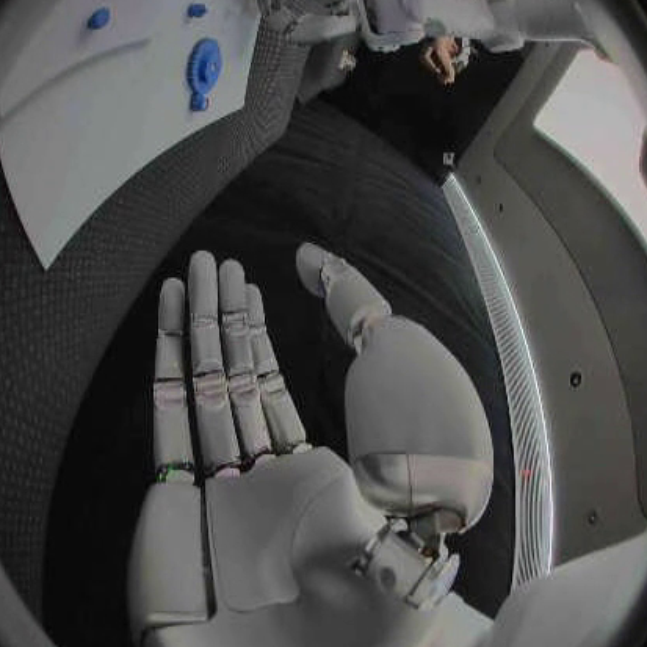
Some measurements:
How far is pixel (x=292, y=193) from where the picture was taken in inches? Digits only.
42.3
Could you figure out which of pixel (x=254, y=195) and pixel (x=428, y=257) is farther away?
pixel (x=428, y=257)
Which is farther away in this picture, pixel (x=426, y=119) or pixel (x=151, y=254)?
pixel (x=426, y=119)
